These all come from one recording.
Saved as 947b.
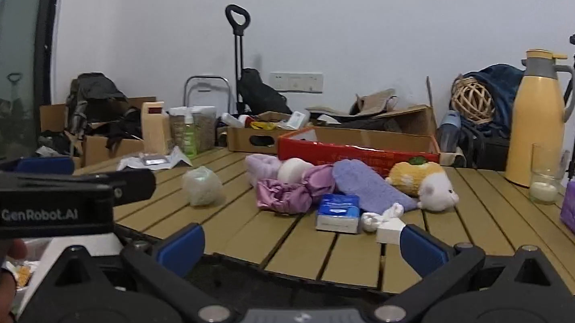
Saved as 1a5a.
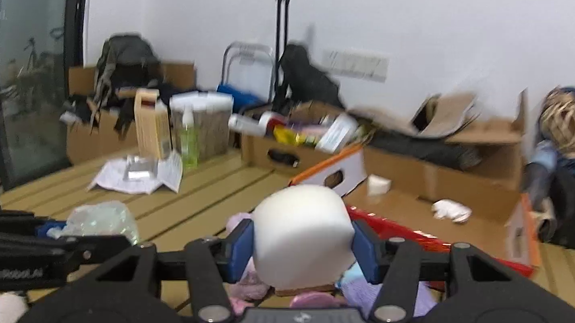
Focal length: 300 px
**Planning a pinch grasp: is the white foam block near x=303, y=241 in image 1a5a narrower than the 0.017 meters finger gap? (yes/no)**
No

